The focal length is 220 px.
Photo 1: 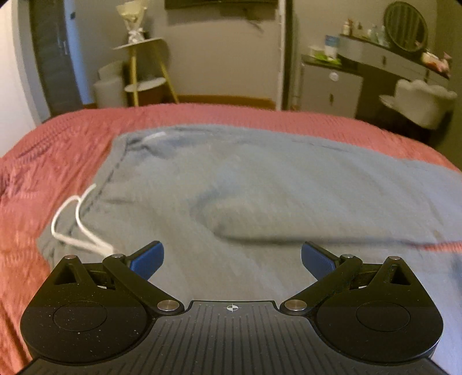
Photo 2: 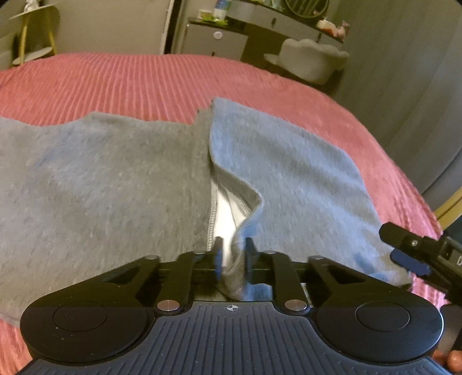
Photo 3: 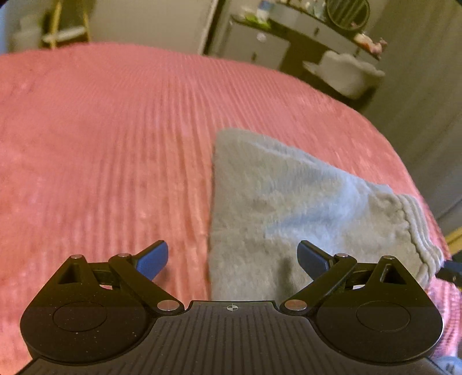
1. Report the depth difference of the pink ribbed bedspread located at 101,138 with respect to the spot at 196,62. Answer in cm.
-21.4
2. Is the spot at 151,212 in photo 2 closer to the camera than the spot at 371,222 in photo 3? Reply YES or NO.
YES
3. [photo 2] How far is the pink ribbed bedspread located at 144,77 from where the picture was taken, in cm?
33.6
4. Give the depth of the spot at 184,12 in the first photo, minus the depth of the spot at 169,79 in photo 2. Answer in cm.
97.8
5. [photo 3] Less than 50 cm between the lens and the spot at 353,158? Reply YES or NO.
YES
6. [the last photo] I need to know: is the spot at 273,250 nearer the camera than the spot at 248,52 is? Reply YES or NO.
YES
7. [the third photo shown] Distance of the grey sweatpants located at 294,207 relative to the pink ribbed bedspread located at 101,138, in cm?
23.2
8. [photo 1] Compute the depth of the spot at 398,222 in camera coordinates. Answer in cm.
27.8
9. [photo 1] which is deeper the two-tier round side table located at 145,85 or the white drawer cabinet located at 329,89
two-tier round side table
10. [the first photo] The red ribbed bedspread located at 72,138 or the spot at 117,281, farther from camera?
red ribbed bedspread located at 72,138
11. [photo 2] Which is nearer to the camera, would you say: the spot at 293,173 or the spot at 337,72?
spot at 293,173
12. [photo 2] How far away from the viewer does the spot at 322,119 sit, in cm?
40.6
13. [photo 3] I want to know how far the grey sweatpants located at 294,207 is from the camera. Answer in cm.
18.5
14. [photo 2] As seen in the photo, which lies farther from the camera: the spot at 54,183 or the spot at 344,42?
spot at 344,42
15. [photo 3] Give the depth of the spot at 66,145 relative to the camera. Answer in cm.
19.9
